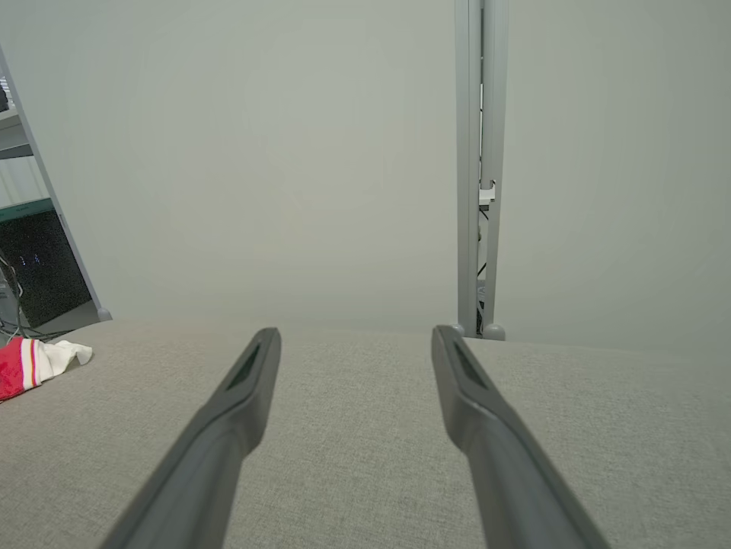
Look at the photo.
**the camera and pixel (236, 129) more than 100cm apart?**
No

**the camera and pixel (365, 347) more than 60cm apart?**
No

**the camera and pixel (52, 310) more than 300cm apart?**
No

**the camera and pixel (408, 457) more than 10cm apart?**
Yes

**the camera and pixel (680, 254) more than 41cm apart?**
Yes

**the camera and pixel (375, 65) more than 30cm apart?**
Yes

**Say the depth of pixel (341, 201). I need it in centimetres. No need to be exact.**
Roughly 69cm

